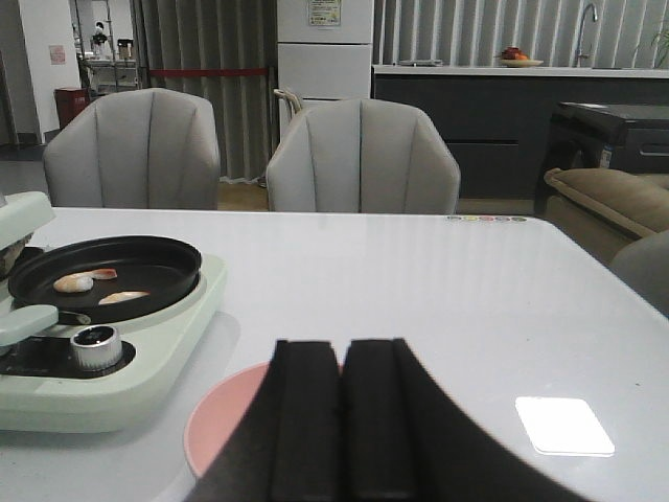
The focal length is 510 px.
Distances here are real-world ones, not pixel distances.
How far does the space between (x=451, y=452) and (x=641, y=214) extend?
138.5 cm

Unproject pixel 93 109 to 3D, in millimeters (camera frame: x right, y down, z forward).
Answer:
(-672, -366, 1466)

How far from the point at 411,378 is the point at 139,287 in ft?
1.52

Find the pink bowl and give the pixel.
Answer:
(225, 424)

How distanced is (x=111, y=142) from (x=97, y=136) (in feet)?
0.13

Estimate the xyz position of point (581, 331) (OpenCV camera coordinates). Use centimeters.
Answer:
(26.8, 9.9, 55.5)

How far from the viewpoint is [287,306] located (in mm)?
594

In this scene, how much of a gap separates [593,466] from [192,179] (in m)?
1.23

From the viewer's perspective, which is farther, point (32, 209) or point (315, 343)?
point (32, 209)

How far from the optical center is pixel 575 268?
2.367ft

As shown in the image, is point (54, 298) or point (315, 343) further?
point (54, 298)

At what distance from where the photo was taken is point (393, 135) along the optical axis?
1.35 metres

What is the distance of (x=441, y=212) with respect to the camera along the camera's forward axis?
1.27m

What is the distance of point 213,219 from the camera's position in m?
0.90

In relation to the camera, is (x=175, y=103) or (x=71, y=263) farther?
(x=175, y=103)

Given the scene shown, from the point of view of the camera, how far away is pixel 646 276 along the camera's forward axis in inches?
27.48

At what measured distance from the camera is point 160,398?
0.39 metres

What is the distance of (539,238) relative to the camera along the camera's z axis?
83.4 cm
